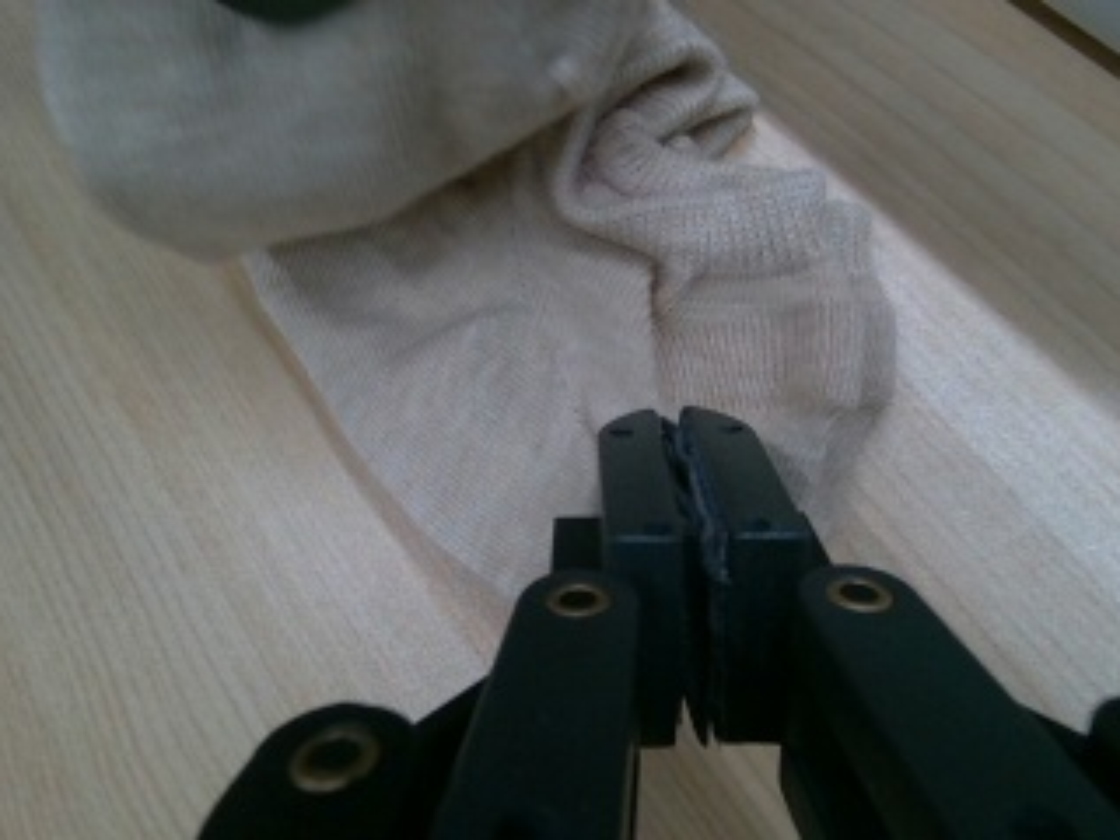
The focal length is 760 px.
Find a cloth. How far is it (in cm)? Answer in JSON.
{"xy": [617, 274], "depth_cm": 11.2}
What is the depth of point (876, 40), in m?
0.134
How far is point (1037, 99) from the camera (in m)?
0.126
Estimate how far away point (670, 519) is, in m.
0.067
